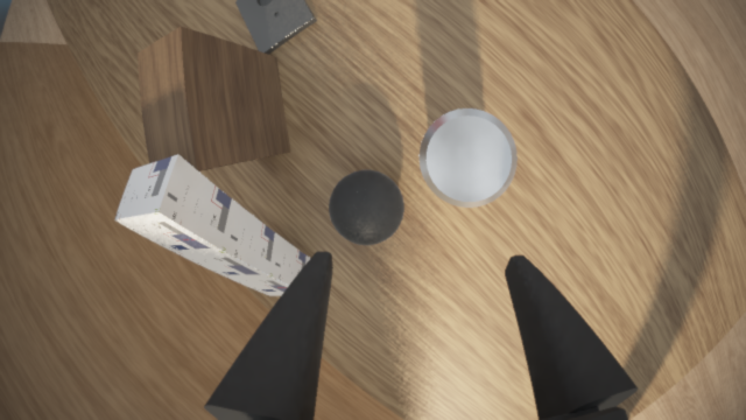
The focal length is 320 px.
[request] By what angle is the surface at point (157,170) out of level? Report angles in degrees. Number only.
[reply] 40
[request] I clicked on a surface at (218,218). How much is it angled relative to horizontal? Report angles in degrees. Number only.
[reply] 90
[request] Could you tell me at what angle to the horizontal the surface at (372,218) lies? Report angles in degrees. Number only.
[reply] 22
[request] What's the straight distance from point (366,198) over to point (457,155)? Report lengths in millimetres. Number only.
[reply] 105
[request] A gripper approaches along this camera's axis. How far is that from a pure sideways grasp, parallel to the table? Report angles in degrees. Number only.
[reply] 71
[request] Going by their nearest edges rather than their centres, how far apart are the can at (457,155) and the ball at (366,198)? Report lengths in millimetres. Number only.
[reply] 36
